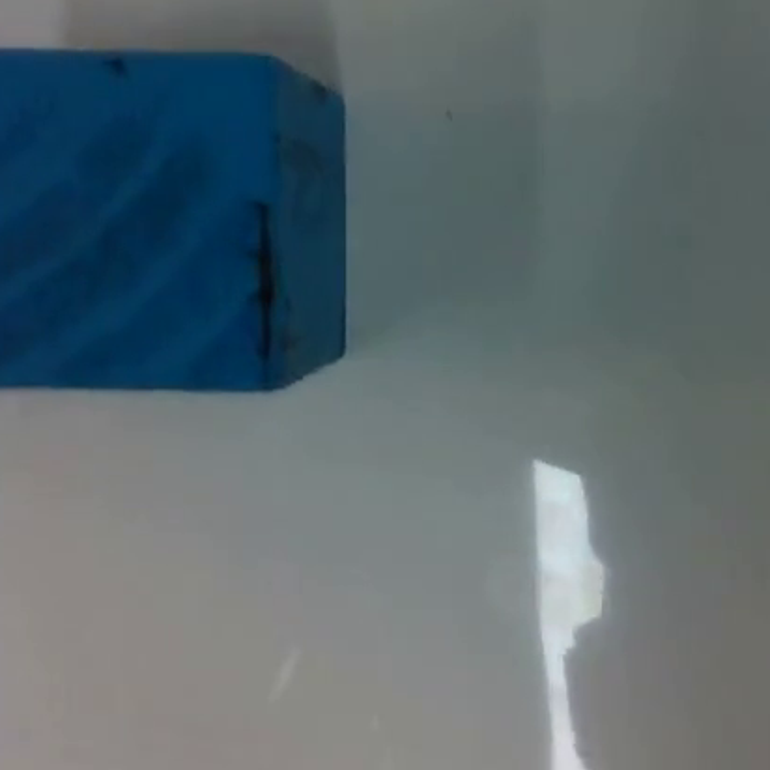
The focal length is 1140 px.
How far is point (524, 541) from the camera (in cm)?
21.8
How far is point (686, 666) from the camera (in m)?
0.218
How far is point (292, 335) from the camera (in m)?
0.180
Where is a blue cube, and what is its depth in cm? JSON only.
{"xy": [131, 215], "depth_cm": 16.6}
